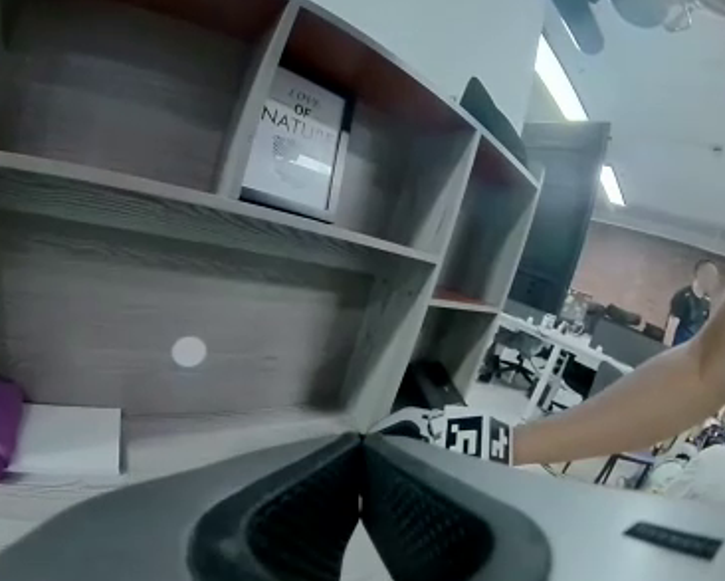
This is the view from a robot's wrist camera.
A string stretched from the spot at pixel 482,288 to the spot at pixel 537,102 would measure 2.893 m.
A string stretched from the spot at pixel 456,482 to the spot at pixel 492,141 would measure 0.498 m.
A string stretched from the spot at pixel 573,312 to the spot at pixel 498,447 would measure 2.548 m.
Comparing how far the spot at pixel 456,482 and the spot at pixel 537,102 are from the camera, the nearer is the spot at pixel 456,482.
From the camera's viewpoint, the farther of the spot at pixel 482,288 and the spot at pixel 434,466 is the spot at pixel 482,288.
